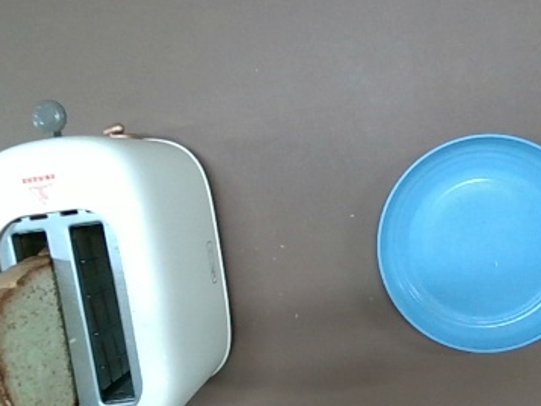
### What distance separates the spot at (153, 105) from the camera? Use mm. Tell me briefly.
The spot at (153, 105) appears at a camera distance of 577 millimetres.

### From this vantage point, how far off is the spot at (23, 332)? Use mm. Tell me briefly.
Measured from the camera, the spot at (23, 332) is 388 millimetres away.

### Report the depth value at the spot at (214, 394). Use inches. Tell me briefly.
Looking through the camera, the spot at (214, 394) is about 23.0 inches away.

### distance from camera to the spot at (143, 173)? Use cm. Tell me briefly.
The depth of the spot at (143, 173) is 43.8 centimetres.

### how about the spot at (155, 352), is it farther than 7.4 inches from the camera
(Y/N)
Y

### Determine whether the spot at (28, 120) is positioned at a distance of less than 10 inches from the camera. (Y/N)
N

